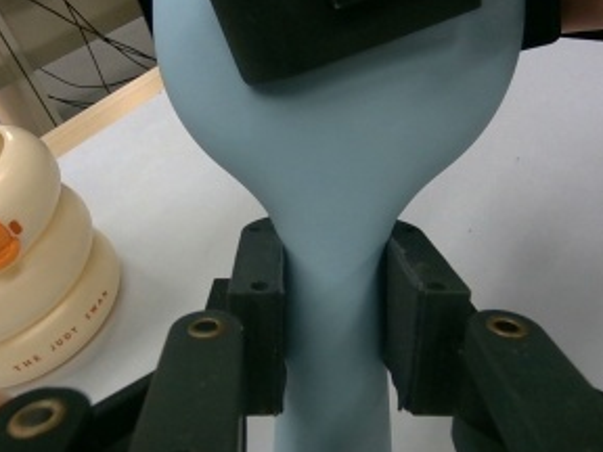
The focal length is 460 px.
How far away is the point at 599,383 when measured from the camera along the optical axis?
0.188m

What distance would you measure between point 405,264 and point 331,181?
0.066 feet

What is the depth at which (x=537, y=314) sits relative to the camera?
0.698 feet

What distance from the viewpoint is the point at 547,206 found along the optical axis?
0.258 meters

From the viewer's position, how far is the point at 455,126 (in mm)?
78

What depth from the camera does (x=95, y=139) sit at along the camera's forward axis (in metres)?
0.389

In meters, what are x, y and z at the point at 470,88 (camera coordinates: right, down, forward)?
(0.028, -0.023, 0.076)

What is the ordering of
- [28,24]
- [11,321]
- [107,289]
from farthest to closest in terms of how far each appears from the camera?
[28,24] → [107,289] → [11,321]

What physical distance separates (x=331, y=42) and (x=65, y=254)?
19.4 centimetres

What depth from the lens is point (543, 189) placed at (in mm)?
268

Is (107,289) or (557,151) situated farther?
(557,151)

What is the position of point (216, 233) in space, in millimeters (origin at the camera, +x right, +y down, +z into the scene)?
(-53, 5, 285)

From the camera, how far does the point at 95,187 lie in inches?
13.36

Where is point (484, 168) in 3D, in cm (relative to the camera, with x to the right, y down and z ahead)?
(11.5, -3.6, 28.8)

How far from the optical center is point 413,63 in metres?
0.072

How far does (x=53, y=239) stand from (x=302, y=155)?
0.171m

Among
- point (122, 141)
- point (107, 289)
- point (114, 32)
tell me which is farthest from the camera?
point (114, 32)

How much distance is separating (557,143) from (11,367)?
33.4 centimetres

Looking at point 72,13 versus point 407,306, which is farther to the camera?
point 72,13

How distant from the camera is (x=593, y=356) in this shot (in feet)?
0.643

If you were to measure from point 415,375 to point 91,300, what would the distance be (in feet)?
0.639

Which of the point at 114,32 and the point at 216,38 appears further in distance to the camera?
the point at 114,32
